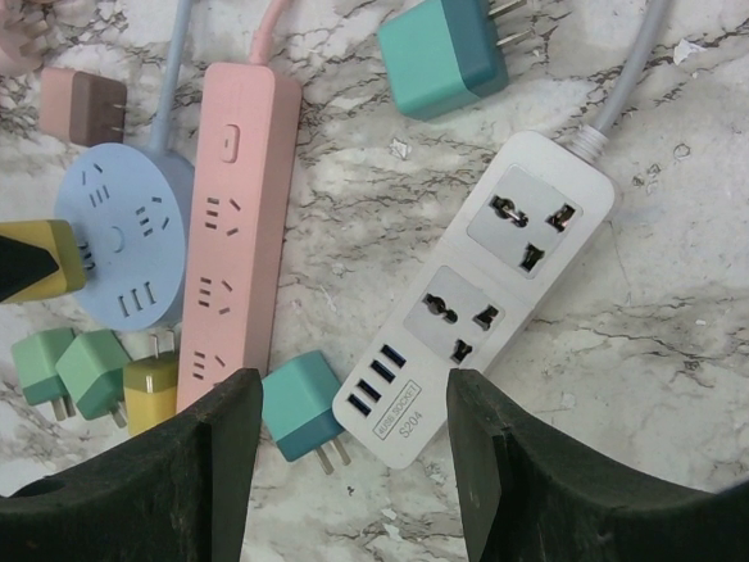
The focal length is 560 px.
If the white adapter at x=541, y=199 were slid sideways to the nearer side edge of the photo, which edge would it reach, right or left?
right

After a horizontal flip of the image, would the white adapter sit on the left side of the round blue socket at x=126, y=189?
yes

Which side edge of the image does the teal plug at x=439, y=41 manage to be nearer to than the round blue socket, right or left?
right

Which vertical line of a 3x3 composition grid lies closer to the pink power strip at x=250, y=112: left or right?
left

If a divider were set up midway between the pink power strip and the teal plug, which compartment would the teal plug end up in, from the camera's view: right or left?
right

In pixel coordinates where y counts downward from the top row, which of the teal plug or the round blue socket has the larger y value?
the round blue socket

